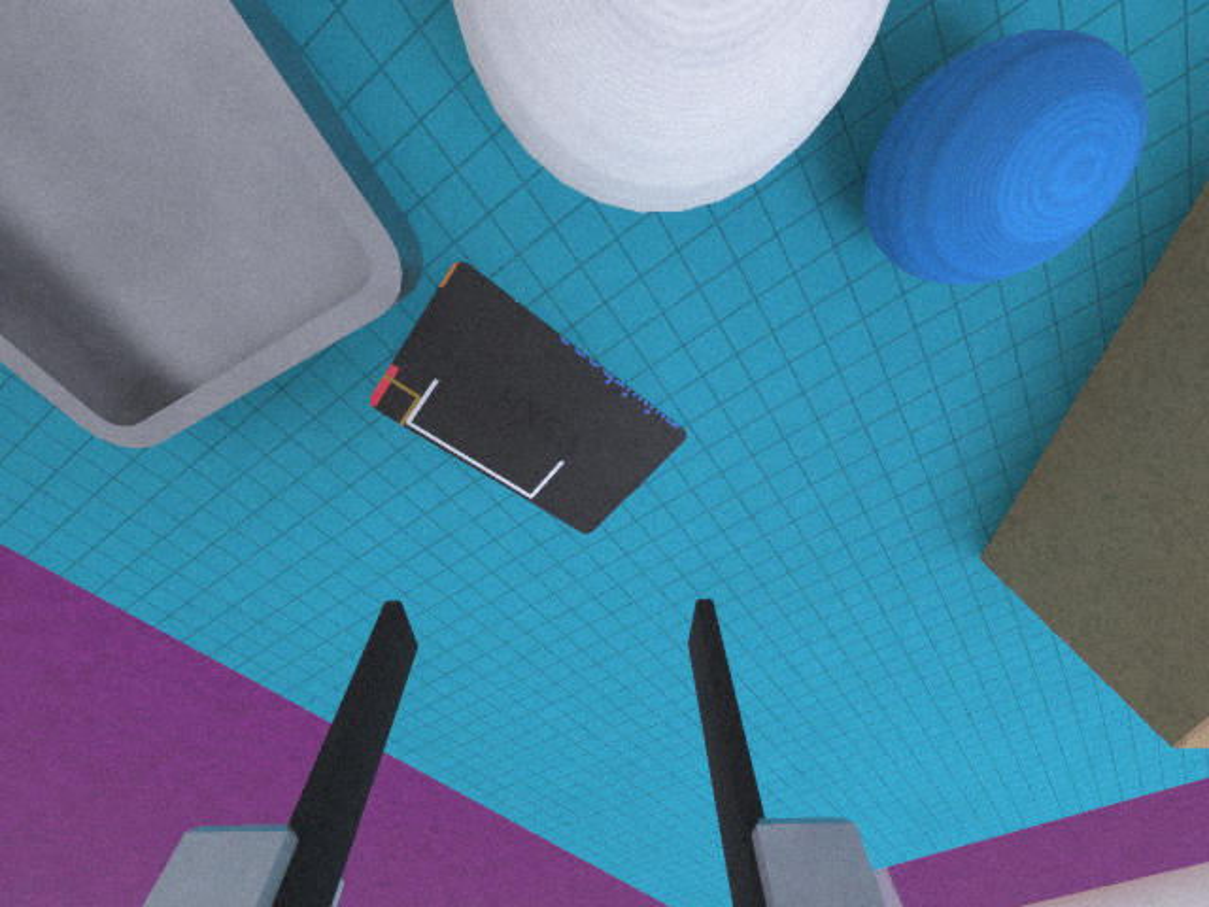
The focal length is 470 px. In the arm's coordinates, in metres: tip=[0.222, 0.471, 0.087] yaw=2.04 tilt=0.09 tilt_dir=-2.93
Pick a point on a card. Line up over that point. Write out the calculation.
Card: pixel (522, 403)
Where the gripper would land: (563, 467)
Error right in the image ≈ -0.011 m
Error up in the image ≈ 0.024 m
Image right, in the arm's axes = (cos(yaw), sin(yaw)) = (cos(2.04), sin(2.04)) = (-0.452, 0.892)
Image up, in the arm's axes = (-sin(yaw), cos(yaw)) = (-0.892, -0.452)
Move = error right × image right + error up × image up = -0.011 × (-0.452, 0.892) + 0.024 × (-0.892, -0.452) = (-0.016, -0.021) m
New position = tip + move = (0.222, 0.471) + (-0.016, -0.021) = (0.206, 0.450) m
Length of the move = √((-0.016)² + (-0.021)²) = 0.026 m
Lined up already (within 0.02 m)? 0.026 ≥ 0.02, so no
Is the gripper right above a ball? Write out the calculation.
Ball: pixel (1005, 157)
Where the gripper would land: (563, 467)
Error right in the image ≈ 0.081 m
Error up in the image ≈ 0.088 m
Image right, in the arm's axes = (cos(yaw), sin(yaw)) = (cos(2.04), sin(2.04)) = (-0.452, 0.892)
Image up, in the arm's axes = (-sin(yaw), cos(yaw)) = (-0.892, -0.452)
Move = error right × image right + error up × image up = 0.081 × (-0.452, 0.892) + 0.088 × (-0.892, -0.452) = (-0.115, 0.032) m
New position = tip + move = (0.222, 0.471) + (-0.115, 0.032) = (0.107, 0.503) m
Length of the move = √((-0.115)² + 0.032²) = 0.119 m
Lined up (within 0.02 m)? 0.119 ≥ 0.02, so no
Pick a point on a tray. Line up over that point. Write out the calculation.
Tray: pixel (178, 210)
Where the gripper would land: (563, 467)
Error right in the image ≈ -0.089 m
Error up in the image ≈ 0.077 m
Image right, in the arm's axes = (cos(yaw), sin(yaw)) = (cos(2.04), sin(2.04)) = (-0.452, 0.892)
Image up, in the arm's axes = (-sin(yaw), cos(yaw)) = (-0.892, -0.452)
Move = error right × image right + error up × image up = -0.089 × (-0.452, 0.892) + 0.077 × (-0.892, -0.452) = (-0.028, -0.114) m
New position = tip + move = (0.222, 0.471) + (-0.028, -0.114) = (0.194, 0.357) m
Length of the move = √((-0.028)² + (-0.114)²) = 0.117 m
Lined up already (within 0.02 m)? 0.117 ≥ 0.02, so no
